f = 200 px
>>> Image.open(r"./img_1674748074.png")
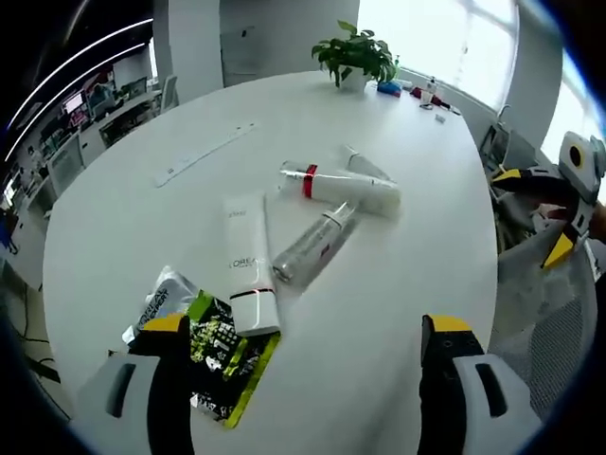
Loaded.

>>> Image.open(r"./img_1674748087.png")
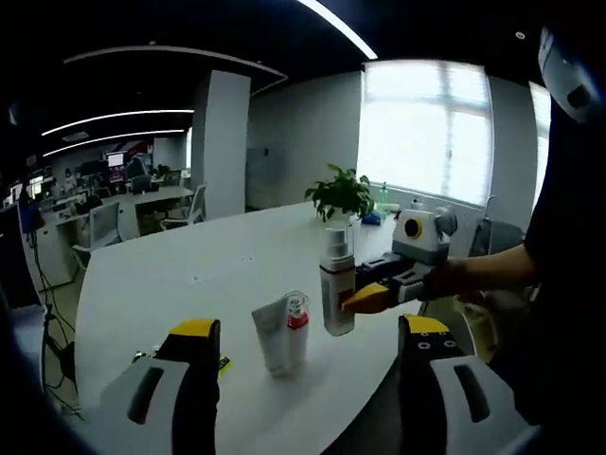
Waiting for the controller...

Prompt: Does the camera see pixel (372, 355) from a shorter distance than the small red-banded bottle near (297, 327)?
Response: no

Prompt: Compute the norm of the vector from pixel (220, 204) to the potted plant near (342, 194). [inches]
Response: about 96.9 inches

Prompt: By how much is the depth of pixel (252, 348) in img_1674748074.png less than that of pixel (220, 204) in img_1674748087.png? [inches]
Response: 110.6 inches

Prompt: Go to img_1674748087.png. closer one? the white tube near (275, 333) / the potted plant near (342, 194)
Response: the white tube

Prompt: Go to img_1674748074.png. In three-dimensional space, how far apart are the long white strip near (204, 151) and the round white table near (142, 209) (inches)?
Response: about 7.1 inches

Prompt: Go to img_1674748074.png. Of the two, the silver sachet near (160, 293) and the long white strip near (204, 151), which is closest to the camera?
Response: the silver sachet

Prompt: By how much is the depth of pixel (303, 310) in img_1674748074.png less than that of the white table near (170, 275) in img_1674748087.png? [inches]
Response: 15.0 inches

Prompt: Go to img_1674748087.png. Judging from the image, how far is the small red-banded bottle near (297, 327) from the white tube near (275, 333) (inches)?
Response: about 1.7 inches

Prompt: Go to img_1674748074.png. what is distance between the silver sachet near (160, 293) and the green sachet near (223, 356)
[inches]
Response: about 4.2 inches

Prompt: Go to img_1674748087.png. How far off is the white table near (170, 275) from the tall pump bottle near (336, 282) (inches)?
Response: about 25.5 inches

